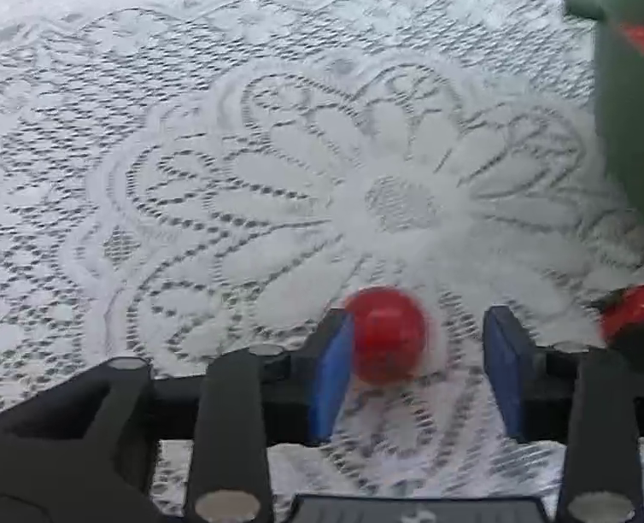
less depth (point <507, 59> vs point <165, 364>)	point <165, 364>
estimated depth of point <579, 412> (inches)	3.2
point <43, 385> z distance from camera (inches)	7.5
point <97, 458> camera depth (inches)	2.9
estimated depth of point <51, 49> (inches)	13.0
